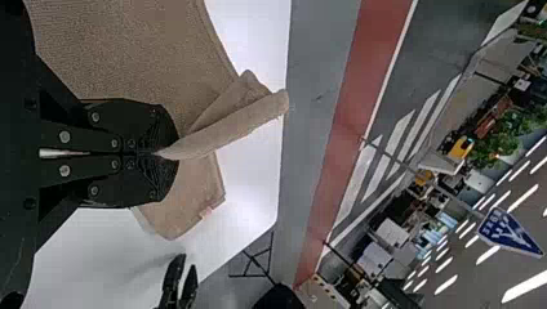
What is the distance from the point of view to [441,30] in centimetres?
332.2

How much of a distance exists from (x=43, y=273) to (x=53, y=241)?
0.220ft

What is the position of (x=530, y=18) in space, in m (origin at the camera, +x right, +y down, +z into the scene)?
(5.661, -2.974, 6.112)

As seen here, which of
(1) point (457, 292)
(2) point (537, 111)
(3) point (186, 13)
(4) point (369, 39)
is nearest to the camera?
(3) point (186, 13)

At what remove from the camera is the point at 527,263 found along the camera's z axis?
4.860 metres

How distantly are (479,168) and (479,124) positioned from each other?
4.693 feet

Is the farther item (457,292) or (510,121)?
(510,121)

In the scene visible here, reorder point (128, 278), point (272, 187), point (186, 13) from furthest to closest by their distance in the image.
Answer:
point (272, 187)
point (128, 278)
point (186, 13)

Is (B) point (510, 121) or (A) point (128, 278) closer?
(A) point (128, 278)

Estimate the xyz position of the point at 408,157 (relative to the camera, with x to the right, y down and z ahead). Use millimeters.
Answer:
(2990, 97, 6183)

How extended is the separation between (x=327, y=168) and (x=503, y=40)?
561.8cm

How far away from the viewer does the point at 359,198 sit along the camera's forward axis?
17.213 feet

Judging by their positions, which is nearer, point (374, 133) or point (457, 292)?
point (374, 133)

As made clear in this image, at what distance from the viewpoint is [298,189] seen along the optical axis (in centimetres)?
311.0

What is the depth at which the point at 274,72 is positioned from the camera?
1.747 feet

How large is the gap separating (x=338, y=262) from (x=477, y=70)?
5692 millimetres

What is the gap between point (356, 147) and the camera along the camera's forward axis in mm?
3584

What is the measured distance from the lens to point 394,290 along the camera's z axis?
14.079 feet

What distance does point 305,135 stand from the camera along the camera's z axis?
250.3 cm

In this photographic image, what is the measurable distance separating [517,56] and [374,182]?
6.618 meters

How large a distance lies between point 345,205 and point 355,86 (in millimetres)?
2722

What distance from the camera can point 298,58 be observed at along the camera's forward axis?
1859 millimetres

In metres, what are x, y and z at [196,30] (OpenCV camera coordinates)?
(-0.105, -0.168, 0.378)
